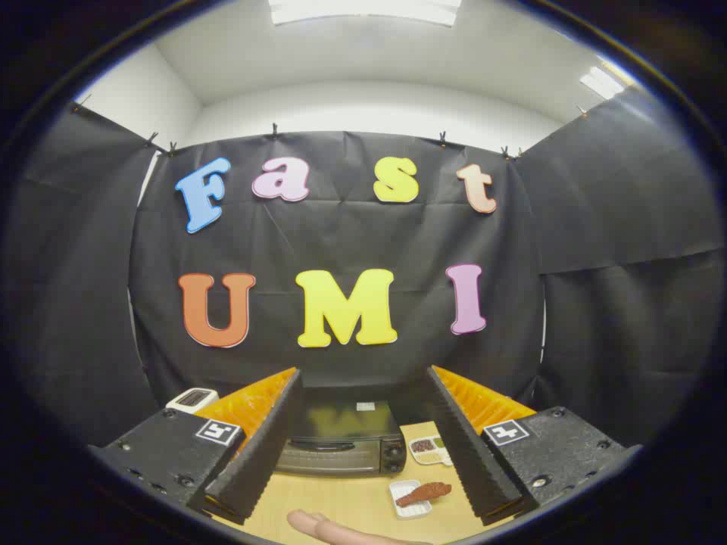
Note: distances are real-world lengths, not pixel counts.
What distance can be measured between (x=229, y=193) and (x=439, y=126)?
3.856 feet

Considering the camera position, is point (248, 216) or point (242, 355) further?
point (248, 216)

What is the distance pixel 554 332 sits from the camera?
86.2 cm

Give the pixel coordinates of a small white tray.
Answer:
(412, 510)

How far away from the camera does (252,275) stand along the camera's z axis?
2.624ft

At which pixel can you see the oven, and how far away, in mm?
(341, 443), 406 mm

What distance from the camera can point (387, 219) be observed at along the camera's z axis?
2.955 ft

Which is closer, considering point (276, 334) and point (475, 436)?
point (475, 436)

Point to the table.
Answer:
(346,504)

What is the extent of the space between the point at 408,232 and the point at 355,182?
0.312 metres

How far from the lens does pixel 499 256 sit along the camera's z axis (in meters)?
0.930

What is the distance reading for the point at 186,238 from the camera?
2.521 ft

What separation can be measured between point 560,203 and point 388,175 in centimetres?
82.4

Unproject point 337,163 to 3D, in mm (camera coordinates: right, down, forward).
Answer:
(-109, -512, 906)

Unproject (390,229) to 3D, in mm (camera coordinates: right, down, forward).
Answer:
(100, -184, 897)

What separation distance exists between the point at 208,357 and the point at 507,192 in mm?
1557

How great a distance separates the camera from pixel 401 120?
1087mm

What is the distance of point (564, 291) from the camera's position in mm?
819

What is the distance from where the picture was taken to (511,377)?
860 millimetres
